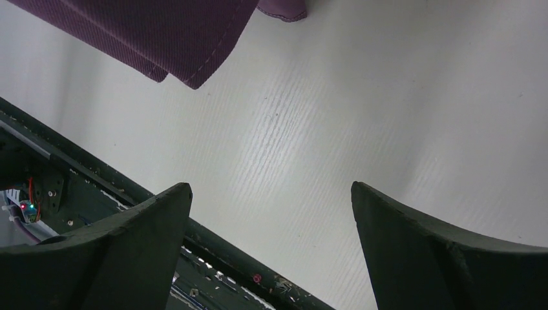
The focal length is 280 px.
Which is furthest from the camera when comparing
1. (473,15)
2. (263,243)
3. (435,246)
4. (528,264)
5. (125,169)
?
(125,169)

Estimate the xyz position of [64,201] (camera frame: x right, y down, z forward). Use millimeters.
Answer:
(-321, 70, 428)

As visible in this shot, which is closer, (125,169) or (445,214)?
(445,214)

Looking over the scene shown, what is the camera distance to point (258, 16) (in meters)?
0.28

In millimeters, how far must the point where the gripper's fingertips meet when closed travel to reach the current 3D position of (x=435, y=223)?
81

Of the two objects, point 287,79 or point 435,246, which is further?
point 287,79

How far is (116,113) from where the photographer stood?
1.224 feet

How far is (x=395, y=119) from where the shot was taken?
249 mm

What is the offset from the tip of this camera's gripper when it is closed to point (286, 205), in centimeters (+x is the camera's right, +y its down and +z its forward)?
(1.7, 3.5, 14.8)

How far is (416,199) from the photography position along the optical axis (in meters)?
0.25

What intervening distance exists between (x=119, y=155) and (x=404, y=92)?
1.170ft

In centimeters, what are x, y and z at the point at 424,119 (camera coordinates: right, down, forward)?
(13.2, -3.2, 24.0)

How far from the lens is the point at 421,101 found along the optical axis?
240 millimetres

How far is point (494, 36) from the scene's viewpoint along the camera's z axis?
0.22 m

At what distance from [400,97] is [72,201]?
472 mm

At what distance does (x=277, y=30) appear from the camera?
0.915ft

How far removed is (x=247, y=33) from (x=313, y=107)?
10.6 cm

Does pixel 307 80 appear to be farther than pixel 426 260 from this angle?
Yes

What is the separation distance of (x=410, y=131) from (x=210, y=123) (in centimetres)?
20.7

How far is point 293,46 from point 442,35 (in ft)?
0.42

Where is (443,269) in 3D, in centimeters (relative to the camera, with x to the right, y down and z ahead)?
(4.3, 2.9, 6.9)

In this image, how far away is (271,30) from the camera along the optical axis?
0.28 metres

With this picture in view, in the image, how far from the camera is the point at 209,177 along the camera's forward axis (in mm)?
330

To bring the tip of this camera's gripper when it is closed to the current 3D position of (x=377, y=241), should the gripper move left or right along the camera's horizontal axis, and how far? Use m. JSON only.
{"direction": "right", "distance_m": 0.044}

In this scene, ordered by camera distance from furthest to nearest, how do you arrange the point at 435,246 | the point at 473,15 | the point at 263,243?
the point at 263,243
the point at 473,15
the point at 435,246

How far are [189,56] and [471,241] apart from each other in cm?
9.1

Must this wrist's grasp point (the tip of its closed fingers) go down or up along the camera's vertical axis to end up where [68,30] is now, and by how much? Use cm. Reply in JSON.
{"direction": "up", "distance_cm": 5.3}
